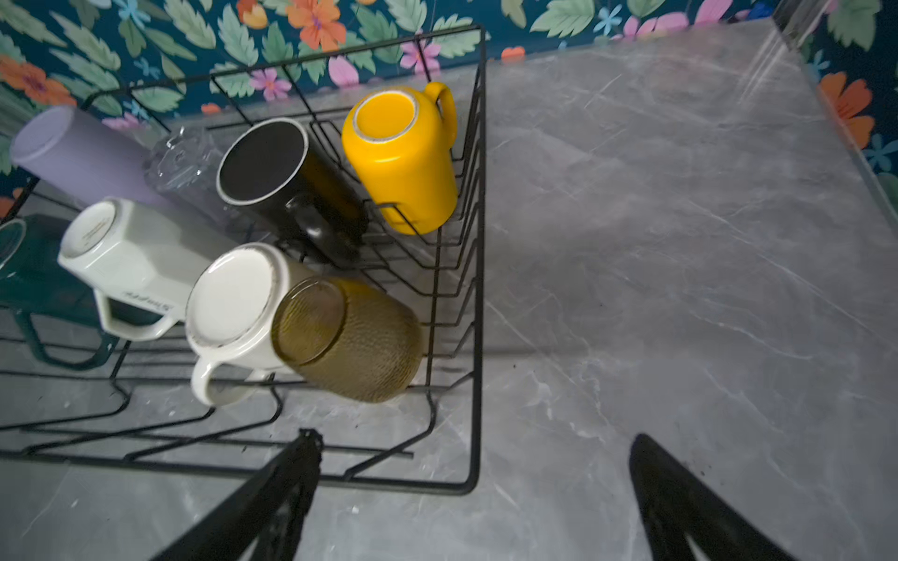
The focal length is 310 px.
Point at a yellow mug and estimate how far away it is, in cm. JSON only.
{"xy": [397, 133], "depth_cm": 23.0}
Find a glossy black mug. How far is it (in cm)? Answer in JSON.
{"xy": [278, 180], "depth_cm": 23.0}
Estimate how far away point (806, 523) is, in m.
0.203
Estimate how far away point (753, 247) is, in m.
0.274
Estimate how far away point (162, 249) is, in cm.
24.0
